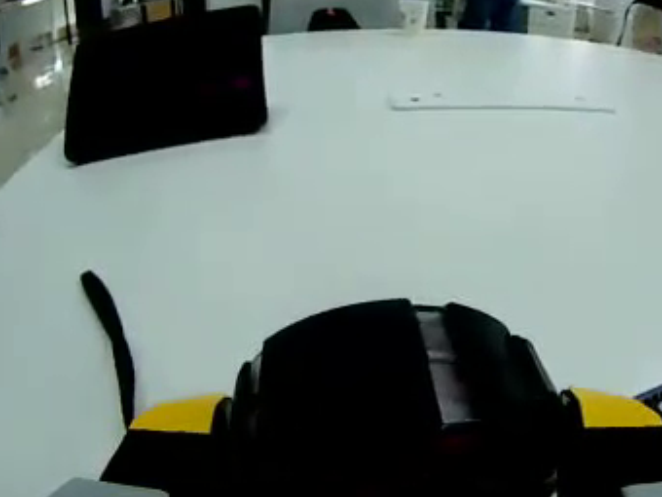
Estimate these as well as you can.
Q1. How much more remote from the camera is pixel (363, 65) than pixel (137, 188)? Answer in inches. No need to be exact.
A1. 11

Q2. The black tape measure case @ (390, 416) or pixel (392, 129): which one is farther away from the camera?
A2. pixel (392, 129)

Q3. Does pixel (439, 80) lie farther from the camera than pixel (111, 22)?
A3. no

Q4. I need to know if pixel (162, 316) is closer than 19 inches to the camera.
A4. yes

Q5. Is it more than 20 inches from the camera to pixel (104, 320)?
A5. no

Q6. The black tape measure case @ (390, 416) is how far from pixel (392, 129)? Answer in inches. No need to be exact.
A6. 14

